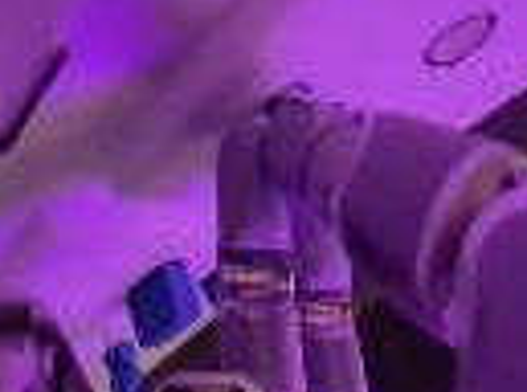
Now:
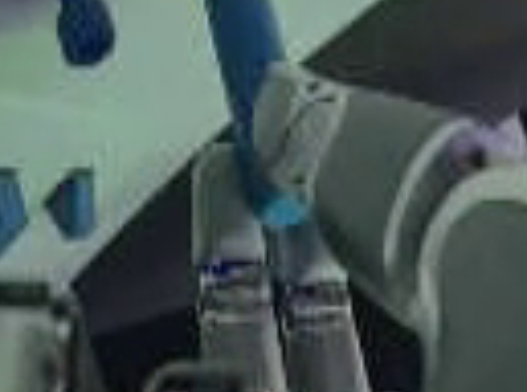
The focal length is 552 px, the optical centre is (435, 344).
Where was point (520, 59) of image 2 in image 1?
out of view
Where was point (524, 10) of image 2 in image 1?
out of view
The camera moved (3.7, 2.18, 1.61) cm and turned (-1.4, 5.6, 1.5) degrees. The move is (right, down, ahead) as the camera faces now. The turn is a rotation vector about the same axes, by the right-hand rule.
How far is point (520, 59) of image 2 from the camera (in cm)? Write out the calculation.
In image 1: out of view, so can't triangulate
Depth by eye ≈ 42.3 cm
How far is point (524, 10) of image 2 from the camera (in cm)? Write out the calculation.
In image 1: out of view, so can't triangulate
Depth by eye ≈ 33.0 cm
